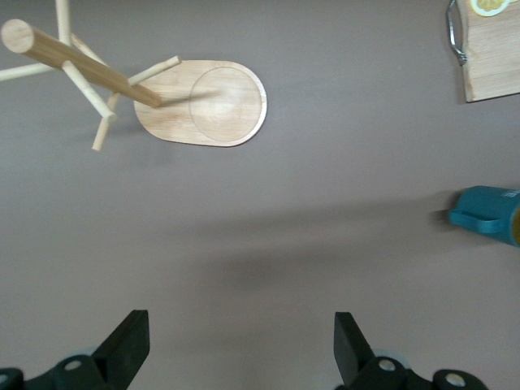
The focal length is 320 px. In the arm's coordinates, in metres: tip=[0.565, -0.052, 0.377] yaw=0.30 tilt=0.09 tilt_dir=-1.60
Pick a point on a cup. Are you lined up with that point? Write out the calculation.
Cup: at (486, 210)
Where the gripper would land: (262, 197)
Gap right in the image ≈ 0.320 m
Gap up in the image ≈ -0.011 m
Image right, in the arm's axes = (cos(yaw), sin(yaw)) = (cos(0.30), sin(0.30)) = (0.955, 0.296)
Image up, in the arm's axes = (-sin(yaw), cos(yaw)) = (-0.296, 0.955)
Move = gap right × image right + gap up × image up = 0.320 × (0.955, 0.296) + (-0.011) × (-0.296, 0.955) = (0.309, 0.084) m
Target = tip + move = (0.565, -0.052) + (0.309, 0.084) = (0.874, 0.032) m
Distance to move = √(0.309² + 0.084²) = 0.320 m
Lined up (within 0.02 m)? 0.320 ≥ 0.02, so no
